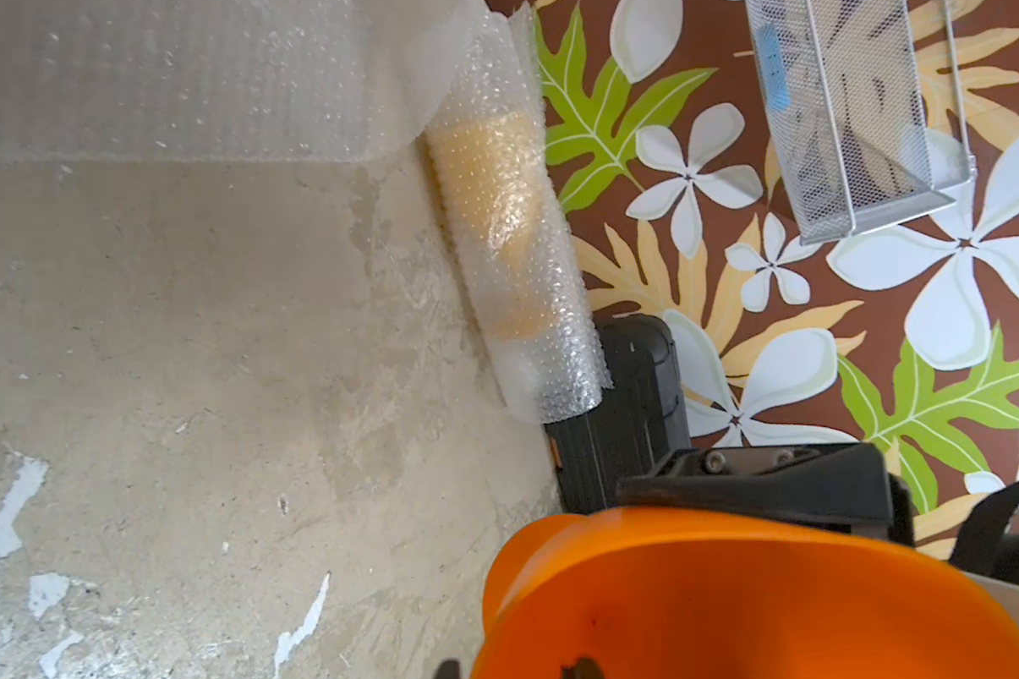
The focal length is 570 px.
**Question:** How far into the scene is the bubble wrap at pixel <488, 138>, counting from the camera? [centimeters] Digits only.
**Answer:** 43.7

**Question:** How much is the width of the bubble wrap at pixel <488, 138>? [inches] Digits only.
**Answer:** 3.7

